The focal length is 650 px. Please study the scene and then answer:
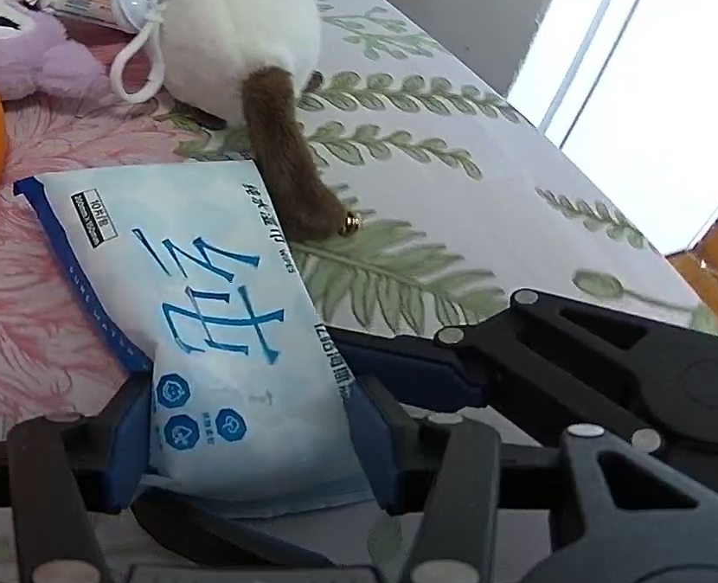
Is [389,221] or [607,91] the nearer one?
[389,221]

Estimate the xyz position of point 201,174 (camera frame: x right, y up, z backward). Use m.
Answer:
(-0.046, 0.035, -0.185)

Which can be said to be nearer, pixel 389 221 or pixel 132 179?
pixel 132 179

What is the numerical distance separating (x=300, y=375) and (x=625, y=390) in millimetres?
82

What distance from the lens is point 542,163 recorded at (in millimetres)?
319

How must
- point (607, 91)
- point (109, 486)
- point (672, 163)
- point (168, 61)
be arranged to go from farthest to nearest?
1. point (672, 163)
2. point (607, 91)
3. point (168, 61)
4. point (109, 486)

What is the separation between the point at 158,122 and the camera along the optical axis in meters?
0.25

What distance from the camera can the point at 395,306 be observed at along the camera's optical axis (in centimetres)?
22.5

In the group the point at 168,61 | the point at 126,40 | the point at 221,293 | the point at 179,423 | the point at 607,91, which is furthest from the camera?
the point at 607,91

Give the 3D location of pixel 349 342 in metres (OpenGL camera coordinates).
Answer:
(-0.002, -0.014, -0.174)

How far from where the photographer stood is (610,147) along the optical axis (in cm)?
90.6

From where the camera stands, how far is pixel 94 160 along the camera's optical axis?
0.741ft

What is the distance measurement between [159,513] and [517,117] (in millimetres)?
292

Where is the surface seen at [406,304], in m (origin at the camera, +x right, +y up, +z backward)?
(0.017, -0.004, -0.227)

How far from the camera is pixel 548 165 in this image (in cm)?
32.1

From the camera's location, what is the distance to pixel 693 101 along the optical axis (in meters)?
0.93

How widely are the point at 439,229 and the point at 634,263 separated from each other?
106 millimetres

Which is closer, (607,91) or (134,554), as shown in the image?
(134,554)

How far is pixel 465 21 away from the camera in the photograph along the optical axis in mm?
725

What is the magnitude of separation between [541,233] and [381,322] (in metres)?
0.10

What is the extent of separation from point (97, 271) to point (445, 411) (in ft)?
0.33

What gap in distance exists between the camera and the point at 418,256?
24.5 cm
